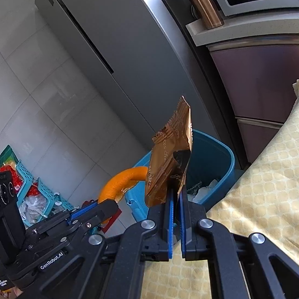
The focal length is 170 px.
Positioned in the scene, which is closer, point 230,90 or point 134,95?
point 230,90

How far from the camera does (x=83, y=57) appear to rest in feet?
2.991

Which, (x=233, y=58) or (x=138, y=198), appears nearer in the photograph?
(x=138, y=198)

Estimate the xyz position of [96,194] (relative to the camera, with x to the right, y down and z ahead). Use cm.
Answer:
(-48.5, 40.3, 143.2)

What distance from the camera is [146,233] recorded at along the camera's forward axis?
74mm

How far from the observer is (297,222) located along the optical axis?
88mm

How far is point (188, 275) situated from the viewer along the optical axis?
0.118m

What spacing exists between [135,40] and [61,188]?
3.985 feet

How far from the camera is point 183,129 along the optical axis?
10.9 centimetres

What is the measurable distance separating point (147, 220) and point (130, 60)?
2.276 ft

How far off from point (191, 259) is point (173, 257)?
0.093 metres

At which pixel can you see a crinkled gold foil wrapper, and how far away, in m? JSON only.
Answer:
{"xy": [170, 158], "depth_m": 0.114}

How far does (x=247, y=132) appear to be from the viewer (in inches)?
24.68

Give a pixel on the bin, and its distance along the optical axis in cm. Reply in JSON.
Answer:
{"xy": [217, 164], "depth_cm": 31.7}

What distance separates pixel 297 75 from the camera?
0.283 meters

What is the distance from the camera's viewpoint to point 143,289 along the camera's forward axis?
130 mm

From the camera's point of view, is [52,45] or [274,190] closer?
[274,190]

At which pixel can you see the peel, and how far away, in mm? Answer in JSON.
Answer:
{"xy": [121, 180], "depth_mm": 179}

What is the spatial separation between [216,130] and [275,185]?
0.542 m

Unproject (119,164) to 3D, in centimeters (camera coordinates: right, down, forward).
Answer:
(-27.2, 13.5, 150.7)
